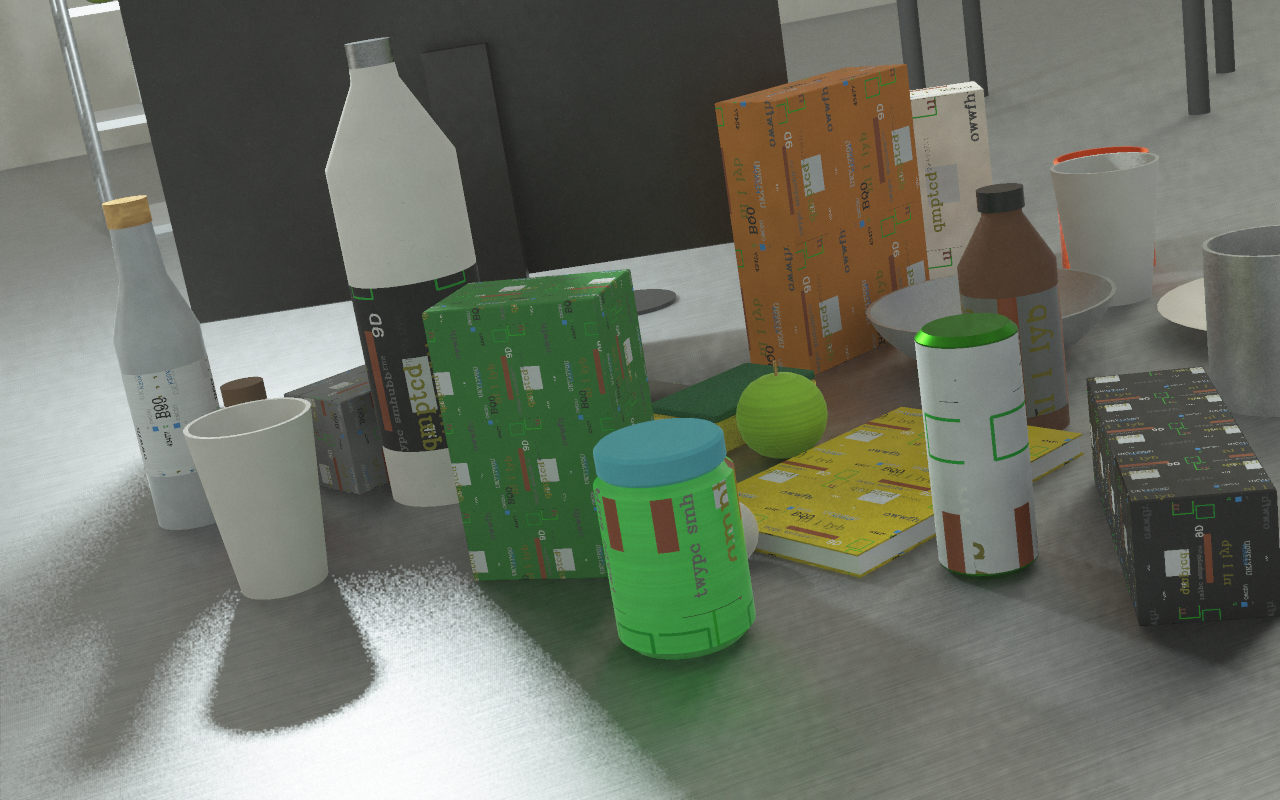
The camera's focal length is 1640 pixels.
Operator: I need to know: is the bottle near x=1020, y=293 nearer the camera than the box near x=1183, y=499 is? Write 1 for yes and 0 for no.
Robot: 0
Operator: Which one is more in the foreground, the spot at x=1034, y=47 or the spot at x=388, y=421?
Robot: the spot at x=388, y=421
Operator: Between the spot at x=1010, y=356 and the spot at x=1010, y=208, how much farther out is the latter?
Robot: 8.1 in
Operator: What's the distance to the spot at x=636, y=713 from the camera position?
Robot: 30.8 in
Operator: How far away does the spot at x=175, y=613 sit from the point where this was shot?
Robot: 39.5 in
